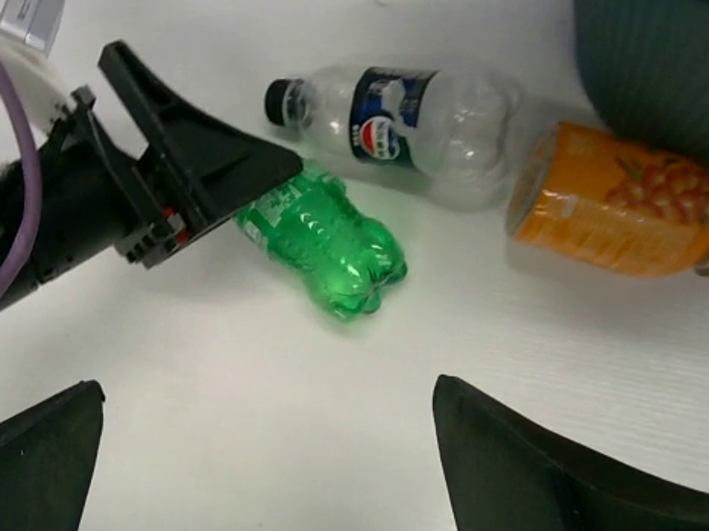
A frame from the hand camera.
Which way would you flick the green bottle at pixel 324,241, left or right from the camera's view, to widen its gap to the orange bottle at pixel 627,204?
left

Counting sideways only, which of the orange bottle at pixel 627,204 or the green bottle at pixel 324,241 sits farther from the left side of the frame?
the orange bottle

